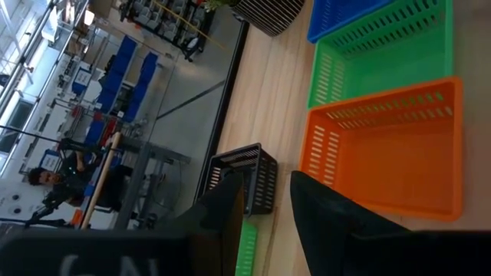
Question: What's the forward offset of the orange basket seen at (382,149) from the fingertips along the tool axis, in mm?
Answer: The forward distance from the fingertips along the gripper's pointing direction to the orange basket seen at (382,149) is 170 millimetres.

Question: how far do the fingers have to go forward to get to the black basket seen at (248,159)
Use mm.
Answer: The forward distance from the fingertips along the gripper's pointing direction to the black basket seen at (248,159) is 315 millimetres.

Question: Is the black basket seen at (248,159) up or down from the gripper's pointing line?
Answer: In gripper coordinates, pointing straight at the black basket seen at (248,159) requires the gripper to move down.

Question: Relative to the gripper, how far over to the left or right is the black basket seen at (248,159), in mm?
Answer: Measured sideways from the fingers, the position of the black basket seen at (248,159) is 10 millimetres left.

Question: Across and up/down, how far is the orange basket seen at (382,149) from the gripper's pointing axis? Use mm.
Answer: In the tool frame, pointing the fingers straight at the orange basket seen at (382,149) calls for a shift of 146 millimetres right and 52 millimetres down.

